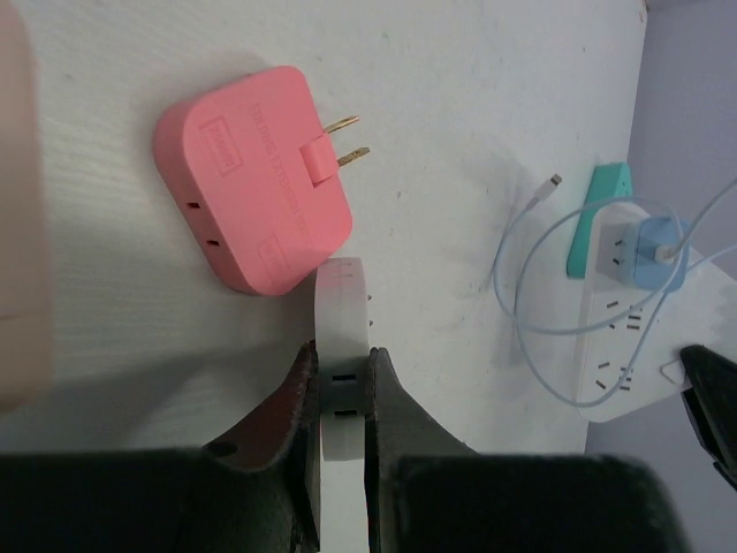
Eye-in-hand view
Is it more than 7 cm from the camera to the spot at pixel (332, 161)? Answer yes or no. yes
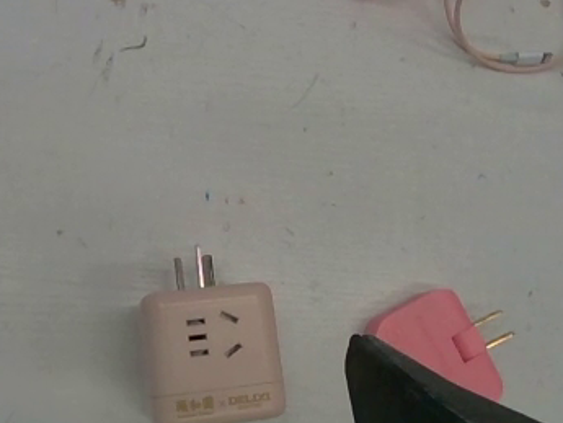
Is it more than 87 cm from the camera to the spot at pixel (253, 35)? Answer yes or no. no
